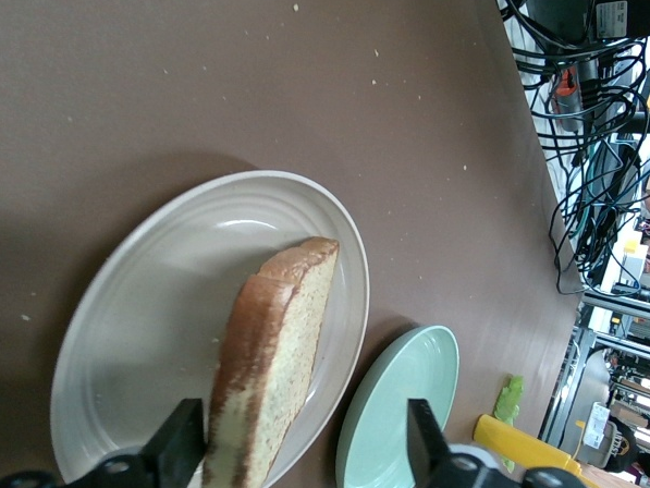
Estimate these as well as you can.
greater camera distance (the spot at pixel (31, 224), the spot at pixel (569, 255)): the spot at pixel (569, 255)
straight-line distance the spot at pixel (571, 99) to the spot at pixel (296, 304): 61.3 cm
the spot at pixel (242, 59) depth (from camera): 21.5 cm
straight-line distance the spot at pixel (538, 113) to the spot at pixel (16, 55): 57.3 cm
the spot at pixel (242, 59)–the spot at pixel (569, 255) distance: 90.9 cm
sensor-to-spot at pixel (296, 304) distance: 16.8 cm
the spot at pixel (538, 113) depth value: 55.5 cm
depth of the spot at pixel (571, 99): 60.2 cm
